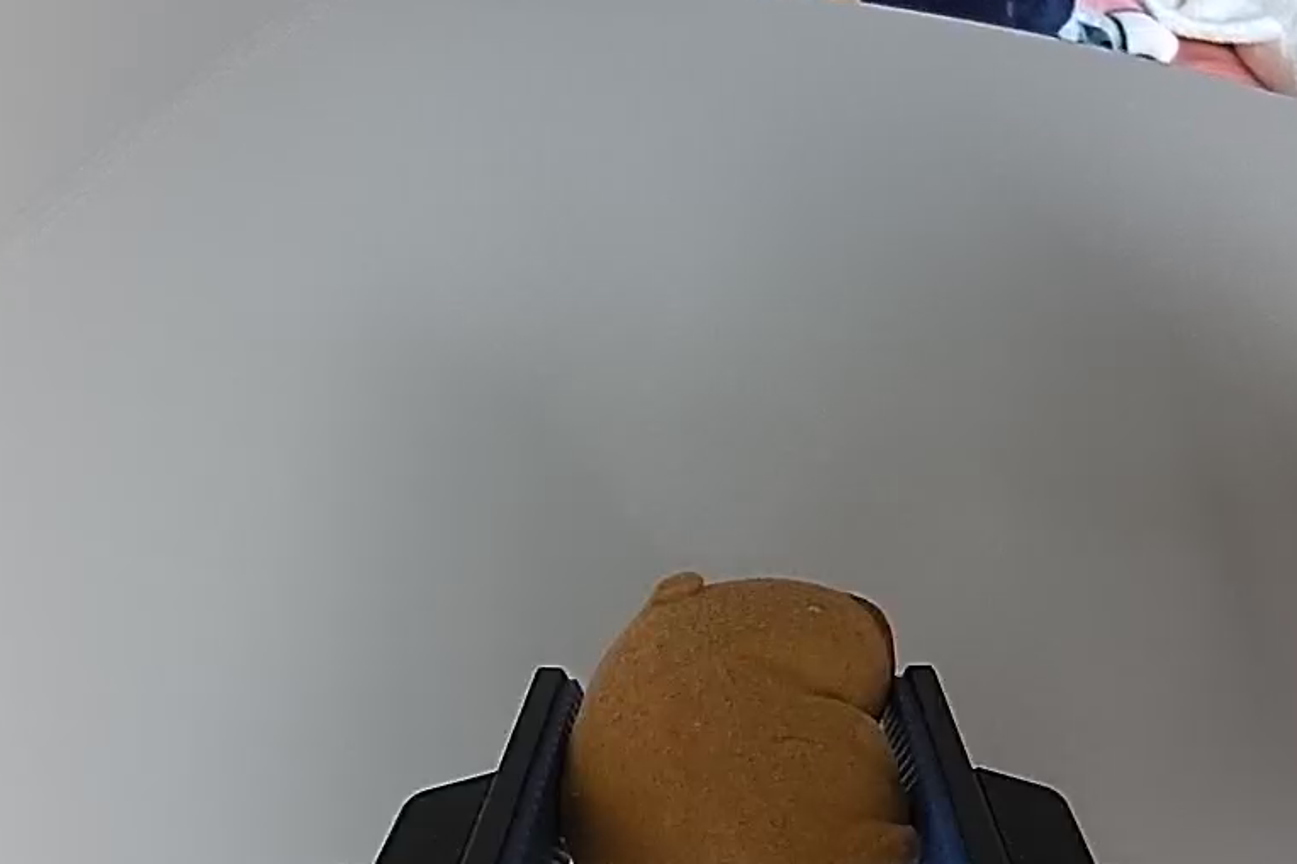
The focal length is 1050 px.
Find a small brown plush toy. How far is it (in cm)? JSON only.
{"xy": [735, 815], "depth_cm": 9.1}
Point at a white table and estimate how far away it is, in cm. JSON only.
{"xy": [566, 340], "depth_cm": 27.0}
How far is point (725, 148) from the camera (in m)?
0.33
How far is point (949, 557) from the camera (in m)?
0.22
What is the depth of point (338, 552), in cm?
22.4
